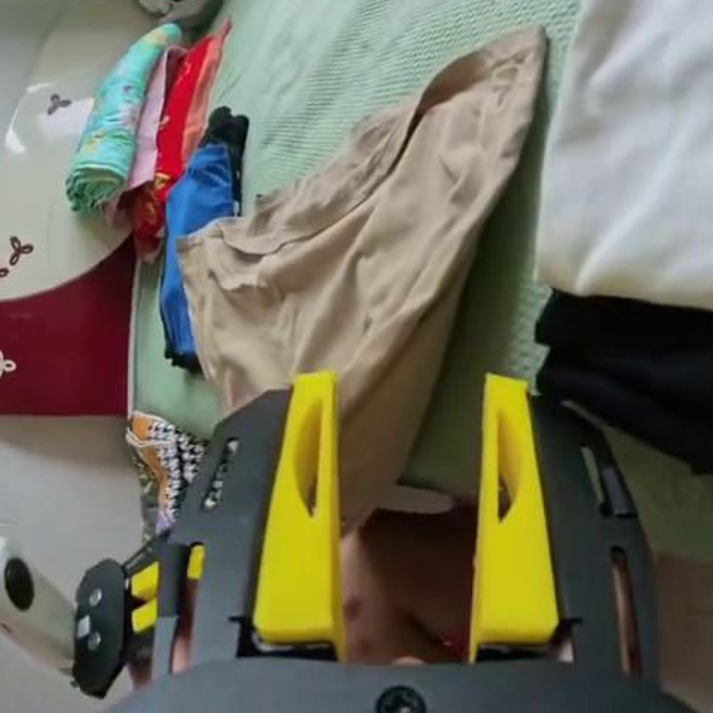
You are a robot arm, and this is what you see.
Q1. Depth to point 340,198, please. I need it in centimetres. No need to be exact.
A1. 38cm

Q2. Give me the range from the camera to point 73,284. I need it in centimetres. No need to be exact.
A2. 112cm

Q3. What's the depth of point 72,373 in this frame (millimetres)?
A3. 1101mm

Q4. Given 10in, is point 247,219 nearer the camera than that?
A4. no

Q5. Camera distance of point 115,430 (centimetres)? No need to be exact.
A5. 123cm

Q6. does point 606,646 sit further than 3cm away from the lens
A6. yes

